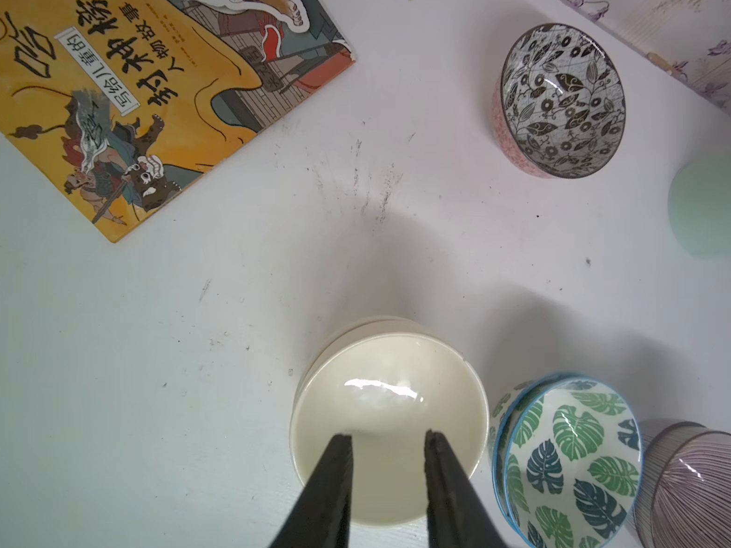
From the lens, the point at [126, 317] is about 23.9 cm away.
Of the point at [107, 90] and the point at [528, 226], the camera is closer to the point at [107, 90].
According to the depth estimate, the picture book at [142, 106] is 23.5 cm from the camera.
